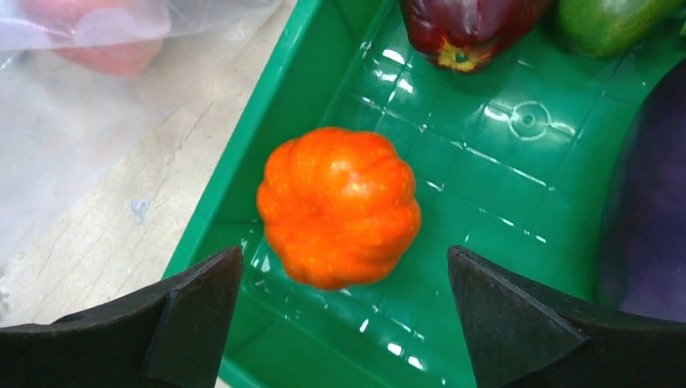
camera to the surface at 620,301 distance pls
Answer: 14.6cm, roughly.
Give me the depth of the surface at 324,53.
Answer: 18.5cm or so.
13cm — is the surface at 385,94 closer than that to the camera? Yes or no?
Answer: No.
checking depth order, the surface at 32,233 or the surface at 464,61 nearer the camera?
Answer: It looks like the surface at 464,61 is nearer.
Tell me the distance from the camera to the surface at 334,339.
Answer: About 21.3cm from the camera.
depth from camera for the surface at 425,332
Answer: Estimated at 20.0cm.
